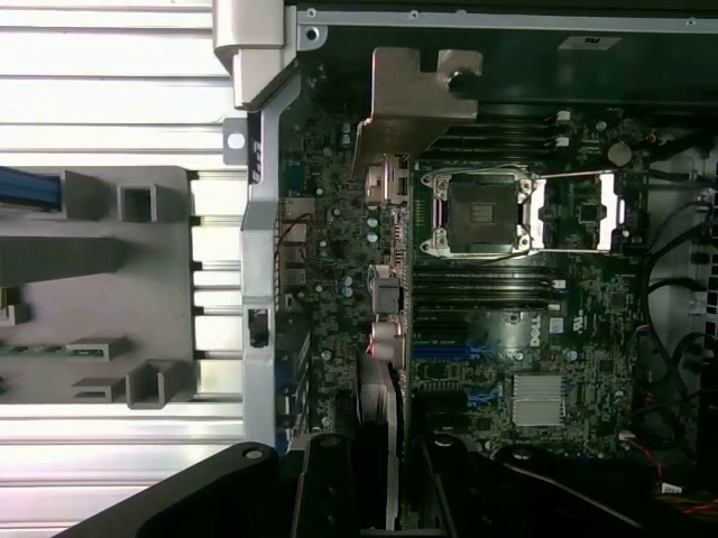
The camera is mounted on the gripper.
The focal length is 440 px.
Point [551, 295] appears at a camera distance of 36.8 centimeters.
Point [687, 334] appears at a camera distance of 36.6 centimeters.
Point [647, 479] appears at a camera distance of 37.1 centimeters.
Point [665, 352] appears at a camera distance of 36.1 centimeters.
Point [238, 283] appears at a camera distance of 39.0 centimeters.
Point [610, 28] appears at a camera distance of 21.6 centimeters.
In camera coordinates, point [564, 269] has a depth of 37.4 centimeters.
